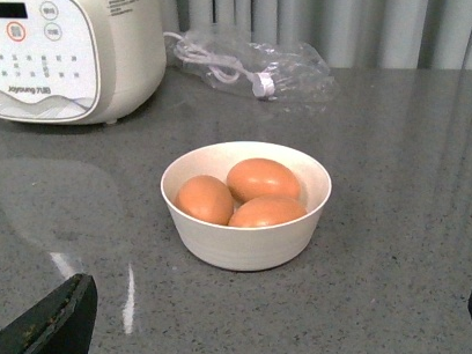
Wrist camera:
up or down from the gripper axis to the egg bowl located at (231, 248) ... down
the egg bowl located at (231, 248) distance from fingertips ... 18.4 cm
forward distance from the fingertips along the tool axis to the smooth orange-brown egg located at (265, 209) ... 16.9 cm
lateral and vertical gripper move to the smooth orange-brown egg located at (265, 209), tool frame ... 0.9 cm to the right and 9.1 cm down
